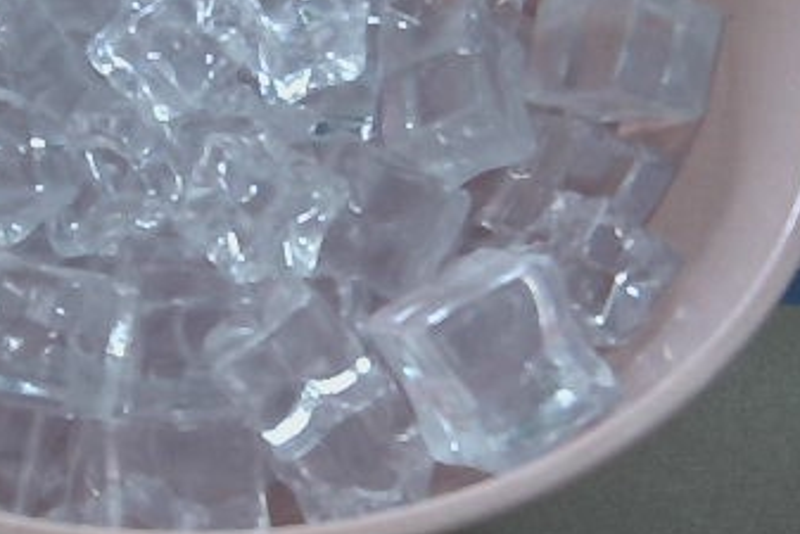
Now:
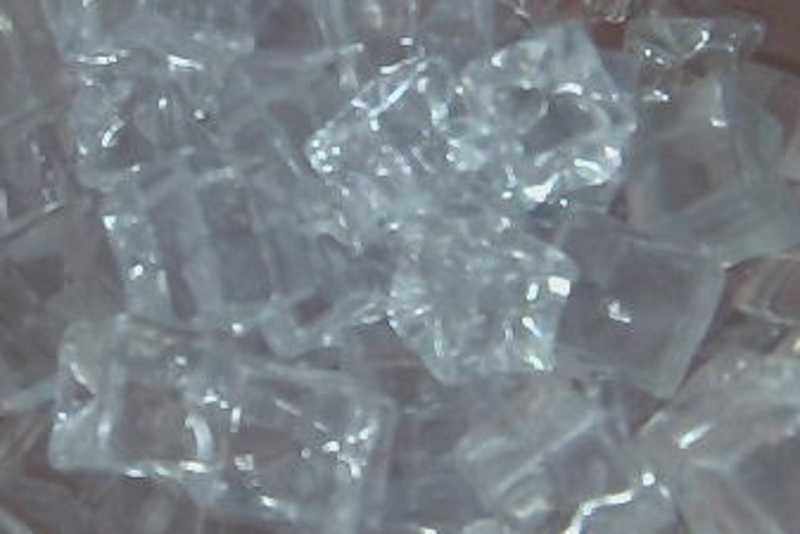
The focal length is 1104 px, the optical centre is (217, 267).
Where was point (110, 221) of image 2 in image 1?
out of view
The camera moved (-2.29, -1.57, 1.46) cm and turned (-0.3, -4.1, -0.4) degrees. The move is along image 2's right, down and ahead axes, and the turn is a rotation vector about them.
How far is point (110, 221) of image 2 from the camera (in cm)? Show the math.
Same point in image 1: out of view, so can't triangulate
Depth by eye: about 16.7 cm
